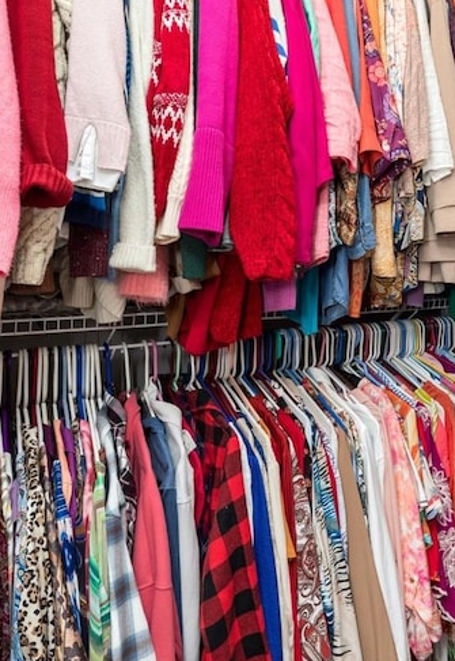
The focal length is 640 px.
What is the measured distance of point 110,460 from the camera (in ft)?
4.26

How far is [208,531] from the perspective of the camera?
1373 millimetres

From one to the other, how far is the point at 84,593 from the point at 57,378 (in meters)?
0.45

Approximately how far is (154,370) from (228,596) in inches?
21.4

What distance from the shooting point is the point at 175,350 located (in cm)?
166

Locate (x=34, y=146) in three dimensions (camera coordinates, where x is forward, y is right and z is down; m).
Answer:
(0.96, -0.28, -0.27)

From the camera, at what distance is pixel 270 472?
1394 millimetres

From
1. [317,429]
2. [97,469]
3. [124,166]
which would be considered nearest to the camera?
[124,166]

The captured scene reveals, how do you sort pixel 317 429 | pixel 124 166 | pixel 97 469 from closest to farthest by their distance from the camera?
pixel 124 166, pixel 97 469, pixel 317 429

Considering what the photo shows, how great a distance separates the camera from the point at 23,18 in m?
0.98

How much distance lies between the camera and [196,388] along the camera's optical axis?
1.62 m

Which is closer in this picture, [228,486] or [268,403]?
[228,486]

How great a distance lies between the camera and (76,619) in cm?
123

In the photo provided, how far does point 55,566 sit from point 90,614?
0.11 m

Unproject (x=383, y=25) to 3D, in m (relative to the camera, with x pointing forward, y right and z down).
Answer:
(1.55, 0.39, -0.77)

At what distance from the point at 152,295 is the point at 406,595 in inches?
39.7

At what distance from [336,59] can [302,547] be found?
42.4 inches

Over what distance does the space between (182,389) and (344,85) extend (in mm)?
813

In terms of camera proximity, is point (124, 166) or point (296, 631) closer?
point (124, 166)

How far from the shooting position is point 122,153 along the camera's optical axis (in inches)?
41.6

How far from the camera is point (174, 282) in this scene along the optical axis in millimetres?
1321

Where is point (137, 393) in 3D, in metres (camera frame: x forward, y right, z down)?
(1.54, -0.21, 0.15)

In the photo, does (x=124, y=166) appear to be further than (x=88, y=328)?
No
